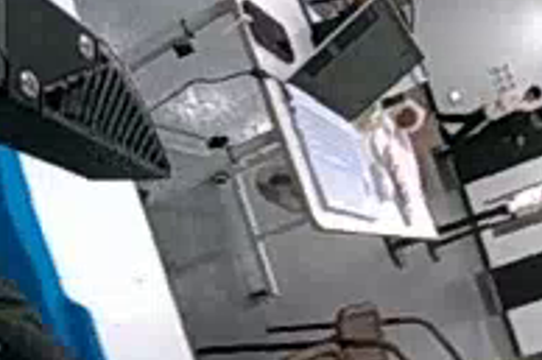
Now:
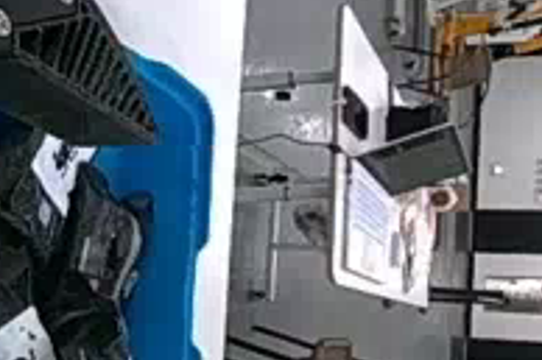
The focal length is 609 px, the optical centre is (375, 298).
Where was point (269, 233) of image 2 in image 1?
[245, 223]
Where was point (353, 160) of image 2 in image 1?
[287, 84]
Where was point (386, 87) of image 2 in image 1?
[298, 6]
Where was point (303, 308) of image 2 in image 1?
[314, 290]
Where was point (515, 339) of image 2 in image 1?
[535, 252]
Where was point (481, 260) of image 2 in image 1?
[474, 191]
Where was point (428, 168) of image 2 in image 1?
[377, 71]
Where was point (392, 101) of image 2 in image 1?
[310, 20]
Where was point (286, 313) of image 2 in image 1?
[299, 306]
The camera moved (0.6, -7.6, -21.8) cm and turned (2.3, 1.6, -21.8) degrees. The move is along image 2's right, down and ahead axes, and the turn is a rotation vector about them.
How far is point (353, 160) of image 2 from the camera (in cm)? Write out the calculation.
Same point in image 1: (287, 84)
Lens distortion: small
Without the rotation = (287, 84) rotated by (-2.3, -1.6, 21.8) degrees = (352, 90)
Disparity in y = 90 - 160 = -70 px
Pixels from centre = 90 - 298 = -208 px
Depth = (focal length * move down - pixels from centre * move ahead) / disparity = (609 * (-7.6) - (-208) * (-21.8)) / (-70) = (-4628.4 - 4534.4) / (-70) = -9162.8 / (-70) = 130.9 cm
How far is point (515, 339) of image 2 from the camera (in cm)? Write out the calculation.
Same point in image 1: (535, 252)
Lens distortion: small
Without the rotation = (535, 252) rotated by (-2.3, -1.6, 21.8) degrees = (518, 335)
Disparity in y = 335 - 339 = -4 px, too small to triangulate
Depth by eye ~ 757.7 cm
